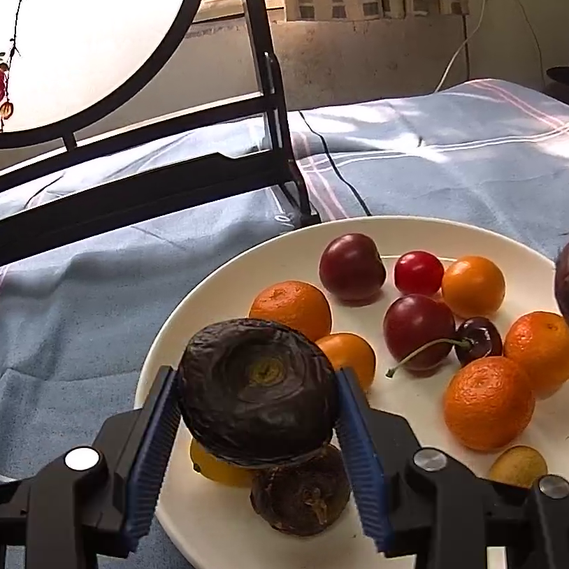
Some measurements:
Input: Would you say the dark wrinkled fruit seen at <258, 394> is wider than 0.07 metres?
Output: Nope.
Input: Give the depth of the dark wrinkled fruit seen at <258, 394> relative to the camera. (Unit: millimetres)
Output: 105 millimetres.
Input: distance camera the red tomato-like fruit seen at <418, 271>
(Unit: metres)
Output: 0.245 metres.
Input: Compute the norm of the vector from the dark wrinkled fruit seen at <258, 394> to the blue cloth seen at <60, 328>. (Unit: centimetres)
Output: 24.3 centimetres.
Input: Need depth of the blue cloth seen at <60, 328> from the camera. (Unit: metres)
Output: 0.298 metres.
